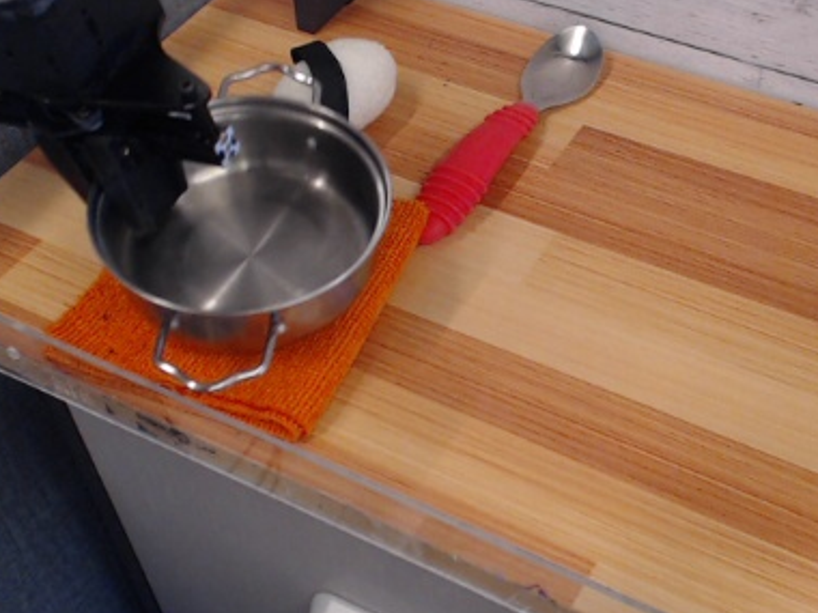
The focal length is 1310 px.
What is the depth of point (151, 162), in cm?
43.6
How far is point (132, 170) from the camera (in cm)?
42.9
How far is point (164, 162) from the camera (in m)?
0.456
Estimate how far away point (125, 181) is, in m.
0.435
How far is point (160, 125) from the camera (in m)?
0.424
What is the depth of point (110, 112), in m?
0.422
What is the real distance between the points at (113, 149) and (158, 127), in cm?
1.6
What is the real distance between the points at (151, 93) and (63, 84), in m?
0.029
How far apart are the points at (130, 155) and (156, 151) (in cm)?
1.3
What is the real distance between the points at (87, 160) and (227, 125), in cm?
6.0
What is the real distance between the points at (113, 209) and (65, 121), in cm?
4.0
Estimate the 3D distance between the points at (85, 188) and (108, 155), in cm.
3.0
